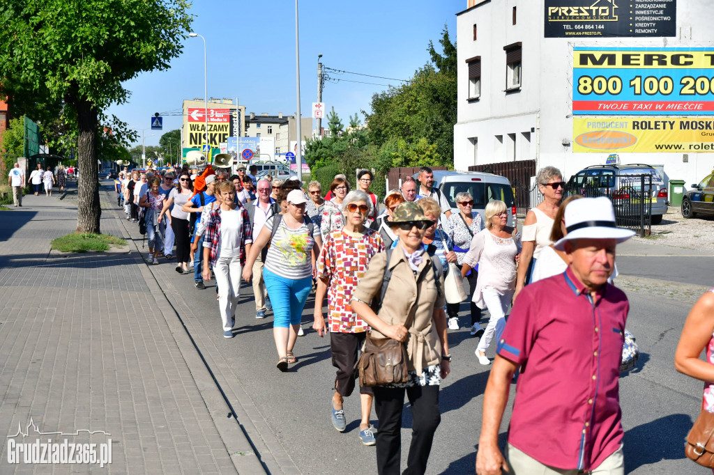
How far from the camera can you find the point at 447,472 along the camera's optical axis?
16.6 feet

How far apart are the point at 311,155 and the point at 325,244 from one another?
2061 inches

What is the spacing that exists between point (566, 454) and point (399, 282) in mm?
1701

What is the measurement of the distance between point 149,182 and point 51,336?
8758 mm

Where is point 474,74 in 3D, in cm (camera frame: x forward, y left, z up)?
(3962, -585, 811)

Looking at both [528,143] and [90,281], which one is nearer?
[90,281]

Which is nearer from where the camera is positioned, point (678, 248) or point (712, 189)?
point (678, 248)

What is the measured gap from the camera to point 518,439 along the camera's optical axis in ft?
9.57

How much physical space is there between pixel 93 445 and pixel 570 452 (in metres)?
3.47

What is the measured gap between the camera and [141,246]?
19.8 metres

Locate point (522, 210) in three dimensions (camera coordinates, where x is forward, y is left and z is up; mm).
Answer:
(32219, -6707, 1087)

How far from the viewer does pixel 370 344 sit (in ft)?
14.3

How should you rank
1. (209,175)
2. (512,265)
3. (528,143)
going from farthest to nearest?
(528,143) → (209,175) → (512,265)

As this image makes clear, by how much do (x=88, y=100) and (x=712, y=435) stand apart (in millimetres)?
17825

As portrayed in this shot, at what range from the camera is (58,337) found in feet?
28.4

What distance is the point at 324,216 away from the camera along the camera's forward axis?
993 cm

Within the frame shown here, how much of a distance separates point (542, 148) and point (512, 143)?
2.69 m

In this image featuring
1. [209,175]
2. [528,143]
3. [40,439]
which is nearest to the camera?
[40,439]

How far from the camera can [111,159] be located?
822 inches

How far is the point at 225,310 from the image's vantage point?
925 cm

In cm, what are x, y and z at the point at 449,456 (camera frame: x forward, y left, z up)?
(534, -62, -147)

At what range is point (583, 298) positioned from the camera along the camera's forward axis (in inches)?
110

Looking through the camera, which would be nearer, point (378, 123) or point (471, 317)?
point (471, 317)
